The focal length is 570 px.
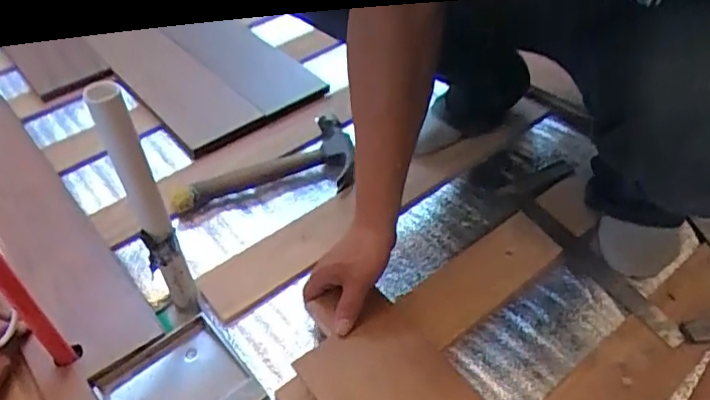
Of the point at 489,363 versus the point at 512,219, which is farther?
the point at 512,219

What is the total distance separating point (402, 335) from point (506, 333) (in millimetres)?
129

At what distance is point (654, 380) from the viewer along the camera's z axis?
60.9 cm

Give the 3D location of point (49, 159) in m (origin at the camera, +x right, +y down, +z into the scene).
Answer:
(-0.477, -0.064, 0.895)

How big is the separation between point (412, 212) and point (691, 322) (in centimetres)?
34.9

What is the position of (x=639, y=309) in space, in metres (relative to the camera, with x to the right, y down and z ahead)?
(0.323, 0.124, 0.652)

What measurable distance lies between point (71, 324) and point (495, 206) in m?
0.541

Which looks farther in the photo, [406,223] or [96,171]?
[96,171]

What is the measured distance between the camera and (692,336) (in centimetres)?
62.0

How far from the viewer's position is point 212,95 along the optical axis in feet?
3.244

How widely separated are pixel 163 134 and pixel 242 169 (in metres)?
0.157

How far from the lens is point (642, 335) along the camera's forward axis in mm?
634

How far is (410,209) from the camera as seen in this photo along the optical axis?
2.535 feet

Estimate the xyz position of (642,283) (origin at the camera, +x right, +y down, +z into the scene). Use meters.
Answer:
(0.347, 0.102, 0.693)

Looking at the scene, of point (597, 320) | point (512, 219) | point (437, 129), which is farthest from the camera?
point (437, 129)

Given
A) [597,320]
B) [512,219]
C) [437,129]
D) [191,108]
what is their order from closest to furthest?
[597,320]
[512,219]
[437,129]
[191,108]

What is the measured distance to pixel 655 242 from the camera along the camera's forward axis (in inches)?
27.56

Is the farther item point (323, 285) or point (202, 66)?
point (202, 66)

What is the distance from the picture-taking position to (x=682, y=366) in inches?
24.00

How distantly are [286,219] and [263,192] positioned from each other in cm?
6.0

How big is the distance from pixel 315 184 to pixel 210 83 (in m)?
0.307

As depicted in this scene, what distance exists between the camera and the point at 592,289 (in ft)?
2.208

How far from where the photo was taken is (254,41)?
1.019 meters
